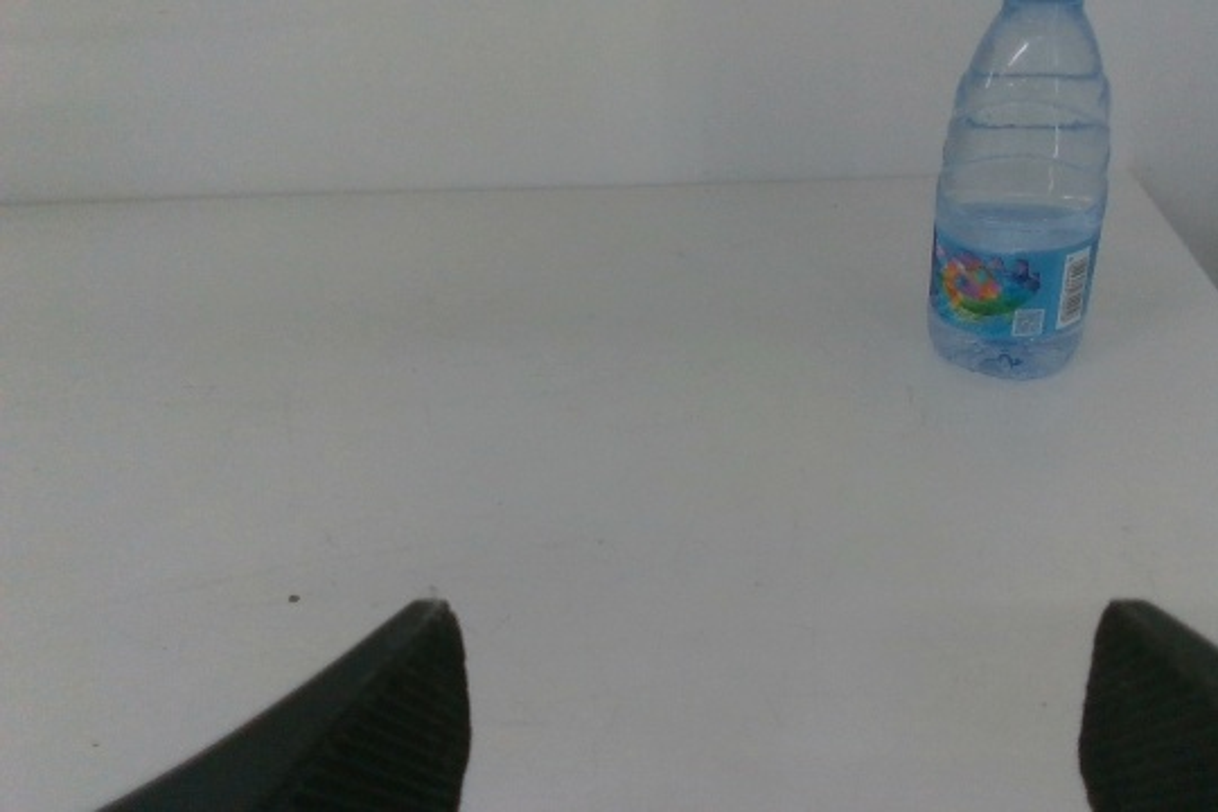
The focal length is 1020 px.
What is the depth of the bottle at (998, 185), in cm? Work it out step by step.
True size ~ 6.3 cm
Opposite edges: (939, 182), (1106, 193)
Size in pixels = sqrt((1106 - 939)**2 + (193 - 182)**2) = 167 px
Distance = focal length * true size / size in pixels = 1020 * 6.3 / 167 = 38.5 cm
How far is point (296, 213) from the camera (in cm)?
59.8
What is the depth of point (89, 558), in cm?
36.4
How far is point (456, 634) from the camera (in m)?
0.115
